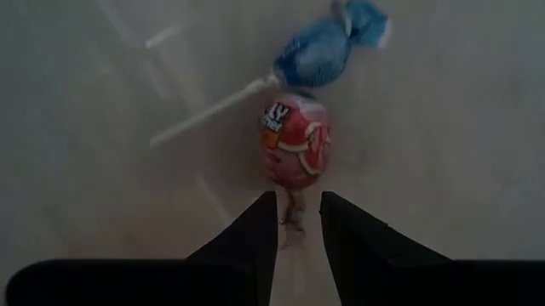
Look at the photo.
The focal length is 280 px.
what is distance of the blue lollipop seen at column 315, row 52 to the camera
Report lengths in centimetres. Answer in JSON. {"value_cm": 8.9}
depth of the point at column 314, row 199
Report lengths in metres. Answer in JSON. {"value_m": 0.120}
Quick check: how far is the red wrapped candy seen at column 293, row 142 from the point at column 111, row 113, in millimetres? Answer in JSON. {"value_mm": 70}
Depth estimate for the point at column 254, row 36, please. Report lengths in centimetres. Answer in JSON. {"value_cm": 10.1}
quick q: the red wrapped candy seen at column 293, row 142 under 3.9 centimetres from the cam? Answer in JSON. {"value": false}
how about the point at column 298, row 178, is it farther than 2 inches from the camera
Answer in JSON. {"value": true}
